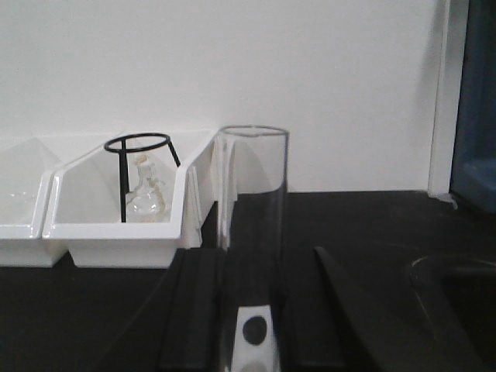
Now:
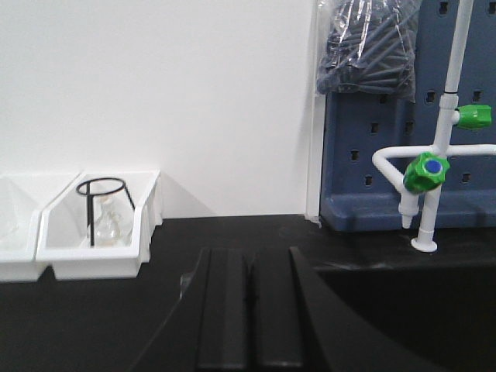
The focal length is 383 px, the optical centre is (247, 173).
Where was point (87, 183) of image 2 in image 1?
[122, 139]
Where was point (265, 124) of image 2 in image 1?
[369, 55]
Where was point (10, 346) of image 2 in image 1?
out of view
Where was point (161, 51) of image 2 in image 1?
out of view
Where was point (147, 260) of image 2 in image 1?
[198, 244]
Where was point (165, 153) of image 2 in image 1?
[226, 105]
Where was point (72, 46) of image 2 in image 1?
out of view
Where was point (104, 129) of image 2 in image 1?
[148, 73]
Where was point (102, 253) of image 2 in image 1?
[130, 230]
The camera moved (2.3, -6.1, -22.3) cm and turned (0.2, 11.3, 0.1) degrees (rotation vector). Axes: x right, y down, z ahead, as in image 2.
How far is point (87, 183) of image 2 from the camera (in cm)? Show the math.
Same point in image 1: (122, 139)
Lens distortion: small
Without the rotation = (122, 139) rotated by (-0.2, -11.3, -0.1) degrees = (31, 138)
Shift in x = 31 − 87 = -56 px
Pixels from centre = 31 − 247 = -216 px
Depth = (focal length × move right − pixels from centre × move ahead) ÷ shift = (383 × 2.3 − (-216) × (-22.3)) ÷ (-56) = (880.9 − 4816.8) ÷ (-56) = -3935.9 ÷ (-56) = 70.3 cm
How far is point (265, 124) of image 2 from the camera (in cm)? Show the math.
Same point in image 1: (369, 55)
Lens distortion: small
Without the rotation = (369, 55) rotated by (-0.2, -11.3, -0.1) degrees = (289, 61)
Shift in y = 61 − 124 = -63 px
Pixels from centre = 61 − 173 = -112 px
Depth = (focal length × move down − pixels from centre × move ahead) ÷ shift = (383 × (-6.1) − (-112) × (-22.3)) ÷ (-63) = (-2336.3 − 2497.6) ÷ (-63) = -4833.9 ÷ (-63) = 76.7 cm
